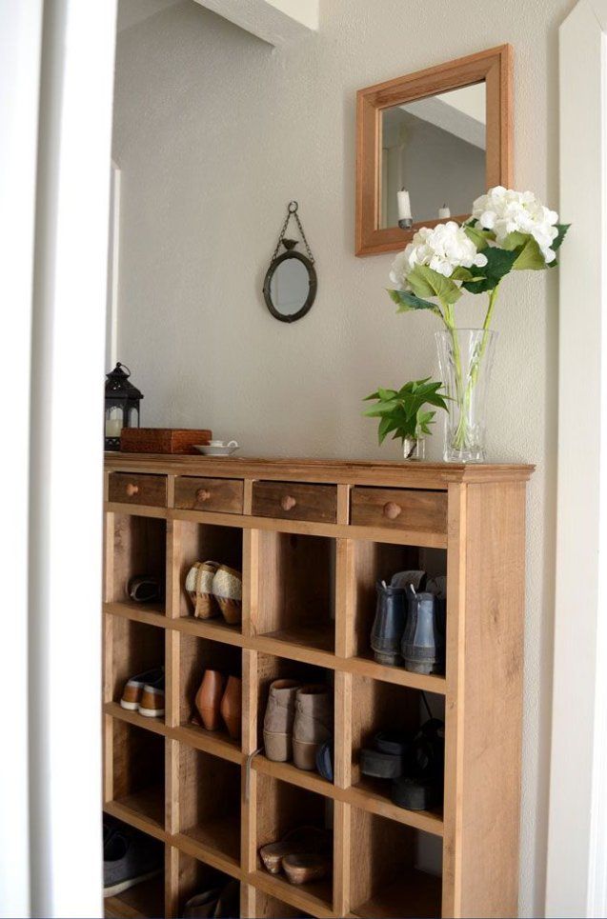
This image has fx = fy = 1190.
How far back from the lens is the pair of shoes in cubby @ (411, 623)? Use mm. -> 2068
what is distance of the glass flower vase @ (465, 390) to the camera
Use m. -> 2.174
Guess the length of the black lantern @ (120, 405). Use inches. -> 8.1
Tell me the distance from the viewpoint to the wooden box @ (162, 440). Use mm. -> 2583
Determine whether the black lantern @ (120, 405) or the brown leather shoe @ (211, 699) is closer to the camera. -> brown leather shoe
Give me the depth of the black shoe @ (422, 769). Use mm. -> 2129
